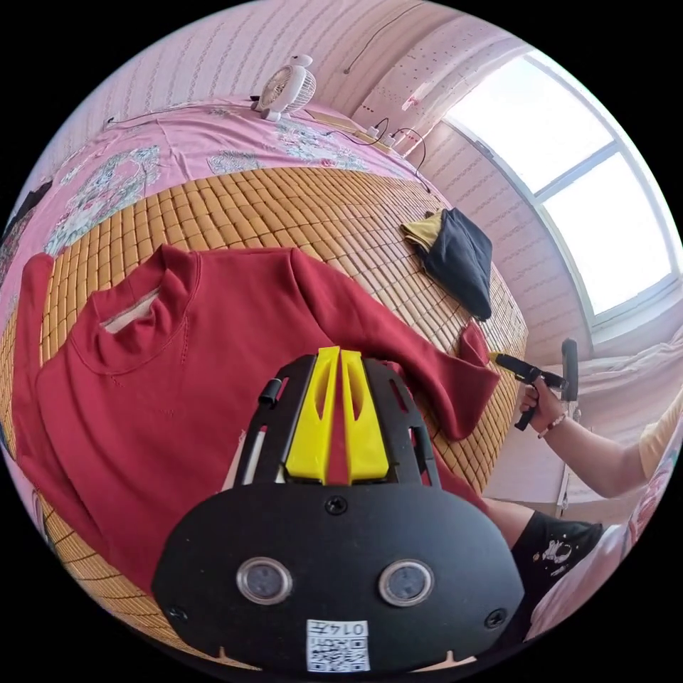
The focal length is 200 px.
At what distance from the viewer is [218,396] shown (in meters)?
0.19

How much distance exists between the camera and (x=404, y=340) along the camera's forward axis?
28.7 centimetres

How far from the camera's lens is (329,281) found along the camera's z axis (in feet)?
0.86

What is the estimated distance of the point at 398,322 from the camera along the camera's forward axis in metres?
0.30

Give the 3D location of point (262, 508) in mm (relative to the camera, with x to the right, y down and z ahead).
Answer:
(-23, 44, 43)

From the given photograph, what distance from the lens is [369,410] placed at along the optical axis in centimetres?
8.3

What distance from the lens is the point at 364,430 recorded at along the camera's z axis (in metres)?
0.07

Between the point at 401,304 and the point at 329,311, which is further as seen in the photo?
the point at 401,304

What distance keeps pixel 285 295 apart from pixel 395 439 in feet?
0.71

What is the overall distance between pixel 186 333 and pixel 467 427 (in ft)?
1.45

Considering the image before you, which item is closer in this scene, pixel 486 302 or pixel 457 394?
pixel 457 394

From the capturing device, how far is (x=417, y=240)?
43.0 cm

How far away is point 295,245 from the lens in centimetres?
29.0

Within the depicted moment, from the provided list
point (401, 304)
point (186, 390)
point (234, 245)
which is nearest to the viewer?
point (186, 390)

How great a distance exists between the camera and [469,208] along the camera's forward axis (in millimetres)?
1090

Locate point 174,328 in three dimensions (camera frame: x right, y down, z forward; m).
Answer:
(-0.190, -0.024, 0.178)

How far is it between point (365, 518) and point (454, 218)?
28.61 inches

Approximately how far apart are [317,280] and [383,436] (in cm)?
22.8

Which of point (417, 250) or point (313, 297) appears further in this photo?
point (417, 250)

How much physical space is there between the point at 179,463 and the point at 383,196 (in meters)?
0.72

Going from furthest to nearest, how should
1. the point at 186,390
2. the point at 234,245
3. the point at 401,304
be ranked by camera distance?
the point at 401,304, the point at 234,245, the point at 186,390

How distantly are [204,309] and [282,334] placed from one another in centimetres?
9.9

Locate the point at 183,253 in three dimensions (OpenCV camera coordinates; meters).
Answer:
(-0.200, -0.119, 0.185)
